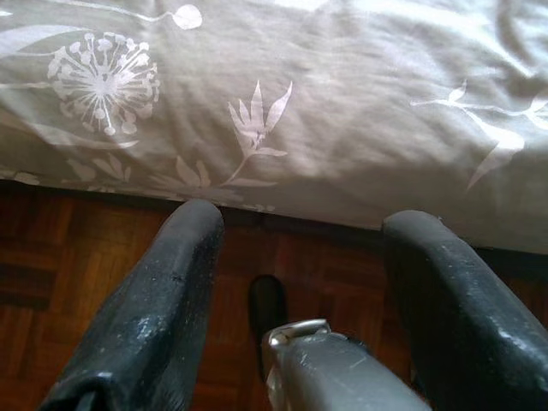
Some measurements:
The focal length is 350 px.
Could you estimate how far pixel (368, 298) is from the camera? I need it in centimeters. 70.7 centimeters.
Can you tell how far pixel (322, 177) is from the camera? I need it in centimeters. 28.7 centimeters.
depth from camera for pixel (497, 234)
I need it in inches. 13.3 inches.
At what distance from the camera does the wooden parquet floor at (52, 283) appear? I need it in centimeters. 69.1 centimeters.
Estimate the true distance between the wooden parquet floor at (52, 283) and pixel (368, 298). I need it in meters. 0.645 meters.
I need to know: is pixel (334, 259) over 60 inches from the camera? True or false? False.
